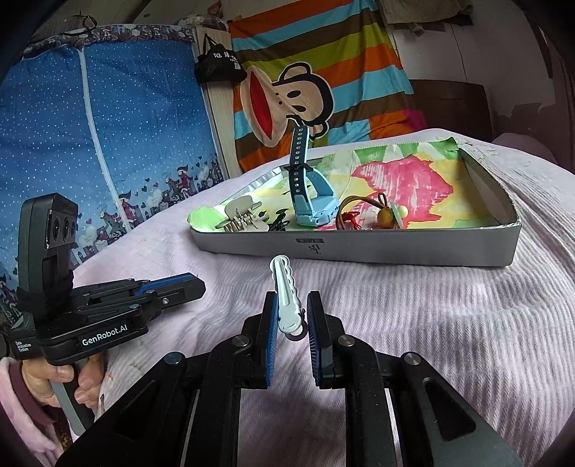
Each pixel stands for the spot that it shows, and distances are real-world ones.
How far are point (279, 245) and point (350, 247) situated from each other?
63 millimetres

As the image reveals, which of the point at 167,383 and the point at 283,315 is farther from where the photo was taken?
the point at 283,315

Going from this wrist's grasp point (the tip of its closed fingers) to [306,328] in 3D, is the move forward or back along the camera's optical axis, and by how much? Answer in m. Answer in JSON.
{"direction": "back", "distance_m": 0.026}

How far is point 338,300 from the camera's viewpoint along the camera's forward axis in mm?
147

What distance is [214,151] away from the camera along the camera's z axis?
1.27m

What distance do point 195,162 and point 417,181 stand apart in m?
1.15

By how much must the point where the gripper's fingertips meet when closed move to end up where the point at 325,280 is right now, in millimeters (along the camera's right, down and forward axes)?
(26, -8, 35)

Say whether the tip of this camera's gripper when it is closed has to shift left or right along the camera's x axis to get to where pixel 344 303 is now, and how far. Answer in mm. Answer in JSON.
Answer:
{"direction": "right", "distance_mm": 37}

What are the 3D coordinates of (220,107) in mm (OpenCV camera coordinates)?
(-474, -938, 1274)

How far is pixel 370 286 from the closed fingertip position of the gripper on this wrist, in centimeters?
5.6

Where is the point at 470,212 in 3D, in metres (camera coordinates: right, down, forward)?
(0.178, -0.030, 0.160)

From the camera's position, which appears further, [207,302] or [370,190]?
[370,190]

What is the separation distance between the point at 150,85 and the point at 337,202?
118.7 centimetres

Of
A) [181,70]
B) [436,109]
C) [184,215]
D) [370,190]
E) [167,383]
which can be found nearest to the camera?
[167,383]

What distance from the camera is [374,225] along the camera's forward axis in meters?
0.20

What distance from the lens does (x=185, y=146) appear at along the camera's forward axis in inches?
40.59

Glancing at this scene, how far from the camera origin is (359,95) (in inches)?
46.21

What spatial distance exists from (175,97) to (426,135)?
1.20 metres

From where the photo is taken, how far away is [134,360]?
121 mm

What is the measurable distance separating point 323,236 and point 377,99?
57.07 inches

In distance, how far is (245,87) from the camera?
1309 millimetres

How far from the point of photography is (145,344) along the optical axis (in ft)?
0.46

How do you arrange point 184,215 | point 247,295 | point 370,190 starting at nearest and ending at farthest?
point 247,295 → point 370,190 → point 184,215

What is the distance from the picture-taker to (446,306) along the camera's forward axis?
106 mm

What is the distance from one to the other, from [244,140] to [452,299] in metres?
1.58

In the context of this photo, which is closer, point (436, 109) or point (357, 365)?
point (357, 365)

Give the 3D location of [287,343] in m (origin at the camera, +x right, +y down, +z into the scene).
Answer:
(-0.001, 0.069, 0.140)
